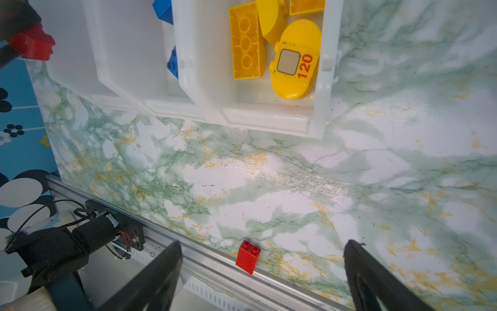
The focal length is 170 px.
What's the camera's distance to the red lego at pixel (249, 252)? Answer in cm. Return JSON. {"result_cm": 26.8}
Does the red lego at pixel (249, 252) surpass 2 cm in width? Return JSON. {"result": true}
